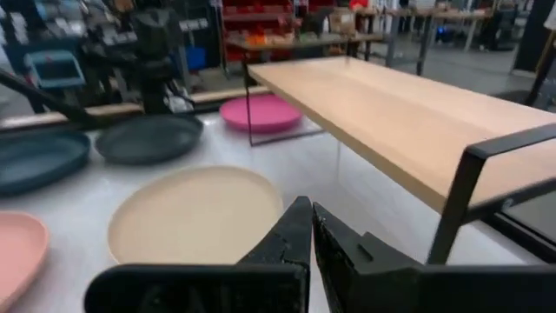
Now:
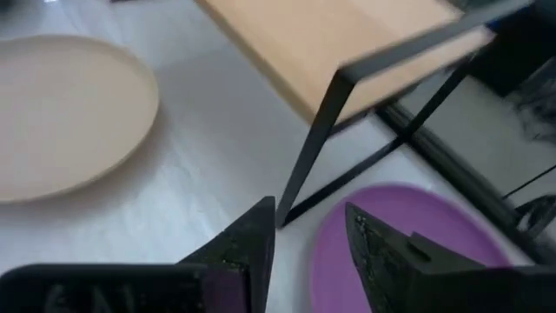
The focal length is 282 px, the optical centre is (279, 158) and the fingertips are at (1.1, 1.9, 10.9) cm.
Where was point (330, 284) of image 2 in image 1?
out of view
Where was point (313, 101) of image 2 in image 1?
[441, 188]
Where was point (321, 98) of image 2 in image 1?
[449, 184]
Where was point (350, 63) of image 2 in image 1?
[476, 143]
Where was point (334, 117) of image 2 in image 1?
[466, 200]
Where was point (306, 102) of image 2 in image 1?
[434, 190]
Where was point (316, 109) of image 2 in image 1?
[446, 194]
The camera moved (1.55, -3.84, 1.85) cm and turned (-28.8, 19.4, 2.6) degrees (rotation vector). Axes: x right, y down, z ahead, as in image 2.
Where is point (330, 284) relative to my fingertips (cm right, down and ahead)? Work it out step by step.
Match in image 1: out of view, so can't triangulate
Depth ≈ 24.1 cm
Right of the camera = (x − centre x) × depth / focal length = (330 − 279) × 24.1 / 282 = 4.4 cm
Down from the camera = (y − centre y) × depth / focal length = (284 − 158) × 24.1 / 282 = 10.8 cm
From the fingertips = (right, down, depth) − fingertips = (4.4, 10.8, 24.1) − (1.1, 1.9, 10.9) = (3.3, 8.9, 13.2) cm
Between the fingers? no
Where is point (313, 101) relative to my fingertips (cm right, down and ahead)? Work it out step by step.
Match in image 1: (441, 188)
Lens distortion: small
With the camera's turn undone = (441, 188) rotated by (28.8, -19.4, -2.6) degrees = (335, 39)
Shift in y = 39 − 101 = -62 px
Pixels from centre = 39 − 158 = -119 px
Depth = (focal length × move down − pixels from centre × move ahead) / shift = (282 × (-3.84) − (-119) × 1.85) / (-62) = (-1082.88 − (-220.15)) / (-62) = -862.73 / (-62) = 13.9 cm
Right of the camera = (x − centre x) × depth / focal length = (313 − 279) × 13.9 / 282 = 1.7 cm
Down from the camera = (y − centre y) × depth / focal length = (101 − 158) × 13.9 / 282 = -2.8 cm
From the fingertips = (right, down, depth) − fingertips = (1.7, -2.8, 13.9) − (1.1, 1.9, 10.9) = (0.6, -4.7, 3.0) cm
Between the fingers? no
